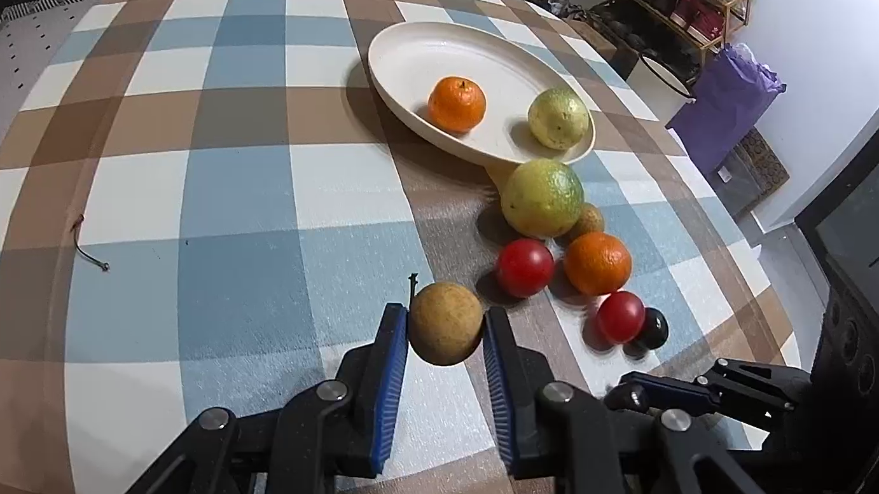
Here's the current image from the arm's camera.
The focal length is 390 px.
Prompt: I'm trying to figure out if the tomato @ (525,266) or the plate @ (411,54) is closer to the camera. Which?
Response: tomato

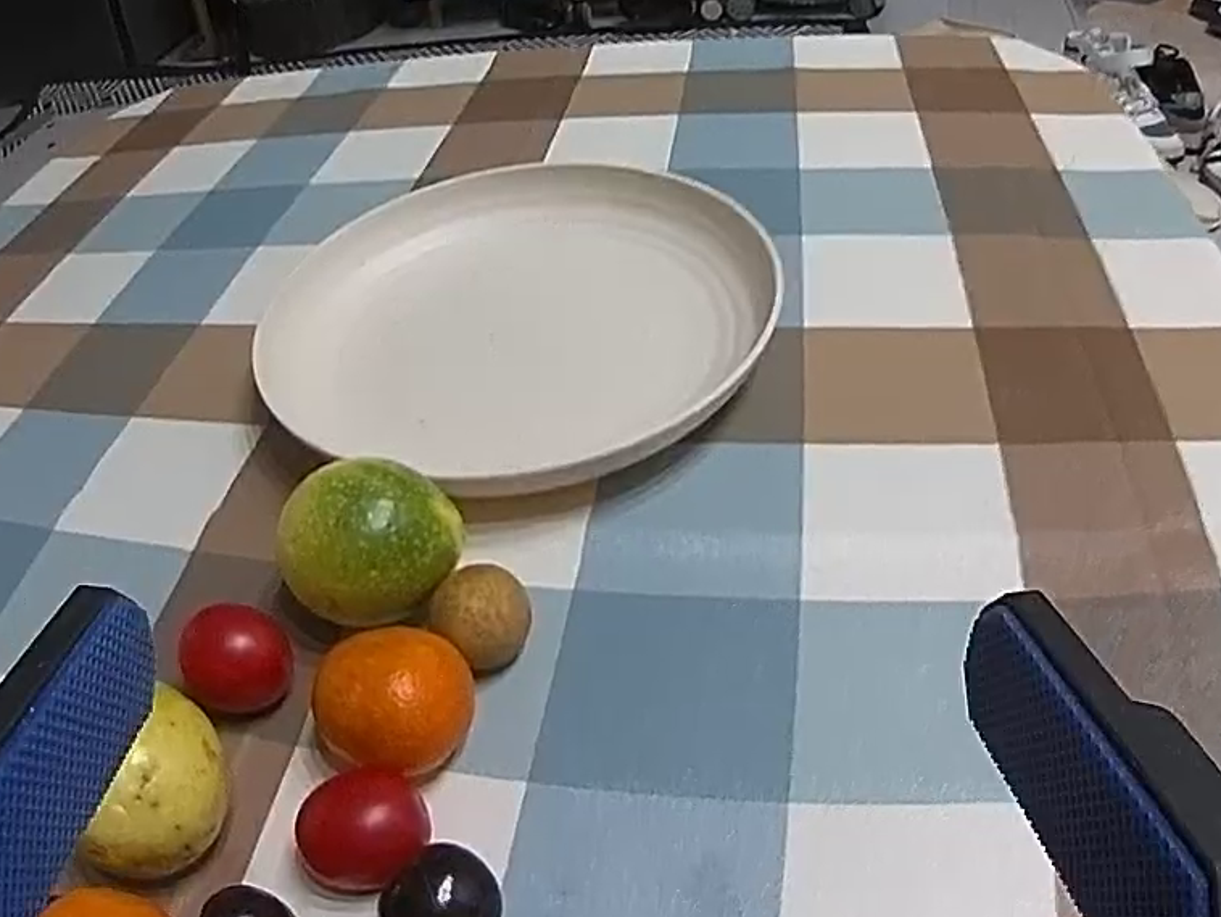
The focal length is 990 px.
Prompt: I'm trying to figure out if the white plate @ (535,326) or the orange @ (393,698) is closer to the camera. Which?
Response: orange

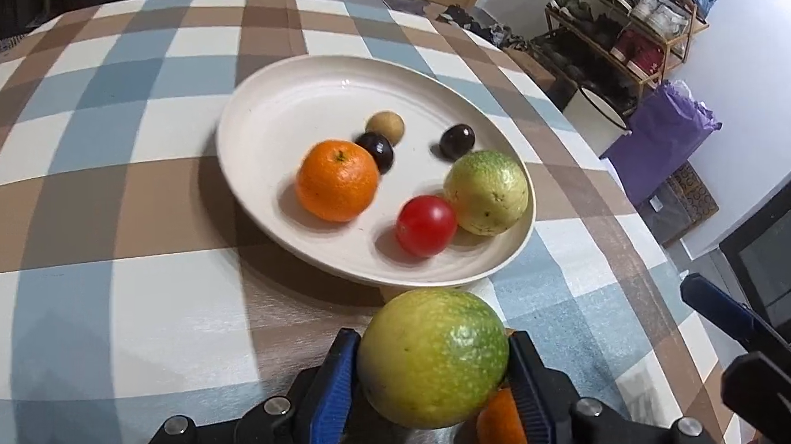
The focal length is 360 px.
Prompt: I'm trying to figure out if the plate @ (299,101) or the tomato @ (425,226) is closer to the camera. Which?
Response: tomato

